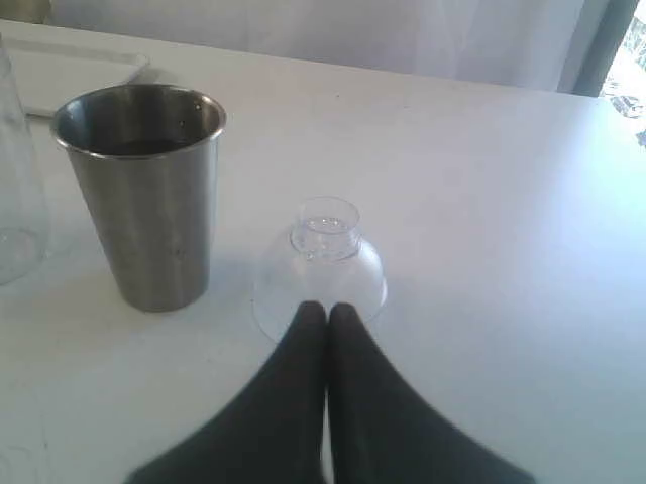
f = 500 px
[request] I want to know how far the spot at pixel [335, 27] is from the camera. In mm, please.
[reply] 717 mm.
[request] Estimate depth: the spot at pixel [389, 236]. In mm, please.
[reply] 401 mm.
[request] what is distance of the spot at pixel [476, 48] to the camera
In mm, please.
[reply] 709 mm.
